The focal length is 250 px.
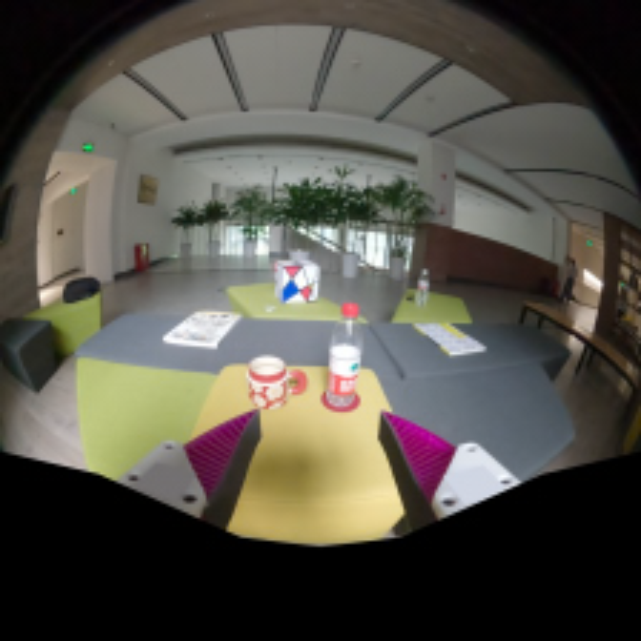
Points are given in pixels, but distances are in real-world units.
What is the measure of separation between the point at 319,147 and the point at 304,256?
3.292 metres

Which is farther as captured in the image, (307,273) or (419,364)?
(307,273)

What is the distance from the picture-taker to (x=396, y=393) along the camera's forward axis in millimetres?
671

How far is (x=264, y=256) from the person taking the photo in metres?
6.576

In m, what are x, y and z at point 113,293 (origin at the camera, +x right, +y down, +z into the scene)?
(-3.251, -0.413, 2.856)

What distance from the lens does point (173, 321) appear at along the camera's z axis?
1.027m

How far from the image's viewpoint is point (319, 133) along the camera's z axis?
4.218m

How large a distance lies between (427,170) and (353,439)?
522.0 cm

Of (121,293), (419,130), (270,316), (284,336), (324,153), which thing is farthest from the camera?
(324,153)

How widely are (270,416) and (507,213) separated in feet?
36.095

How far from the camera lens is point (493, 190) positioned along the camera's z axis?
18.386 feet

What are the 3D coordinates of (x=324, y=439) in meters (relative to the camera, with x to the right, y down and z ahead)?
(0.008, 0.233, 0.449)

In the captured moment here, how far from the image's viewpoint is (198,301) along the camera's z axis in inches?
106.93

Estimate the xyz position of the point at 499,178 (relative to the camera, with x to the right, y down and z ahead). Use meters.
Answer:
(4.823, -3.806, 4.550)

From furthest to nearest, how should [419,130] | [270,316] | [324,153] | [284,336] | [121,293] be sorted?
[324,153], [419,130], [121,293], [270,316], [284,336]

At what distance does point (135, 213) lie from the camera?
3833mm

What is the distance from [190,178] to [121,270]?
3819 mm

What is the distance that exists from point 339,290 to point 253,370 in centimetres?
304.1

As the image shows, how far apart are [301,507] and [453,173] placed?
5.707 metres

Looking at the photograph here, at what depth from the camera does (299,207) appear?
375.8 centimetres

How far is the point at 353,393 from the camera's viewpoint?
531 mm

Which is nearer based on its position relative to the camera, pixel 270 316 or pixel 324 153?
pixel 270 316

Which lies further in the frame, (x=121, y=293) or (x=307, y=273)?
(x=121, y=293)
